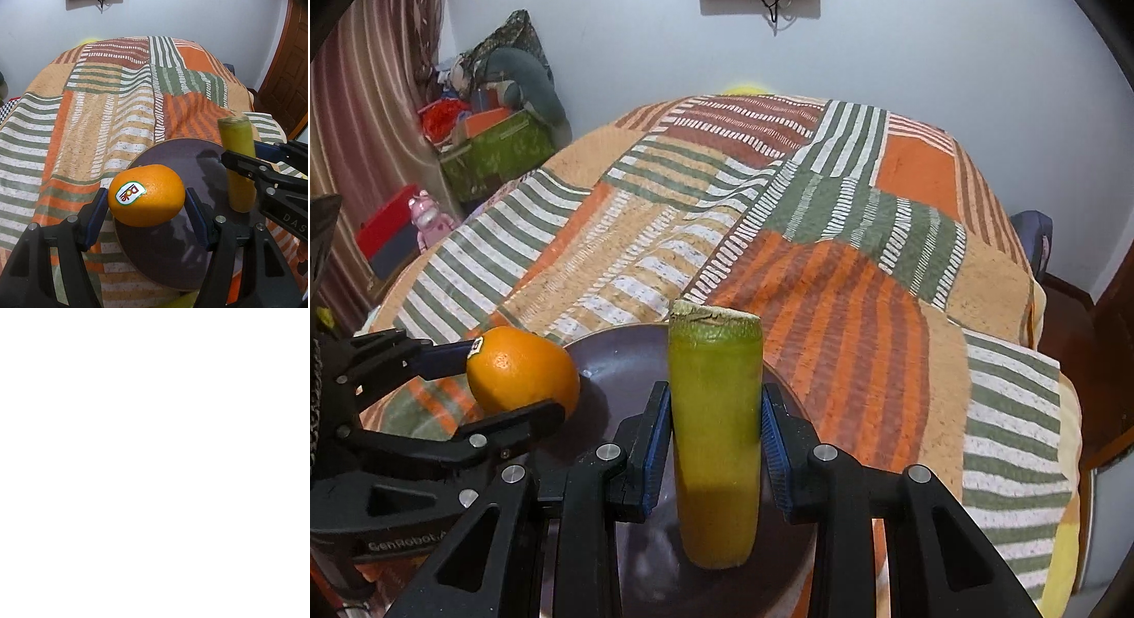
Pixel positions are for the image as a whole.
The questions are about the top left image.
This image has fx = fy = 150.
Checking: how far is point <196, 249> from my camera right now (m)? 0.132
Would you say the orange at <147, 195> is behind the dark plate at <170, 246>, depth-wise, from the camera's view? no
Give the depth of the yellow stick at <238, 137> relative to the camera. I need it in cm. 12.0
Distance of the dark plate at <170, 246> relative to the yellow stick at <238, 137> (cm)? 12.9
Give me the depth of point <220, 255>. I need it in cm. 4.8
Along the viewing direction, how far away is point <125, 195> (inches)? 3.5
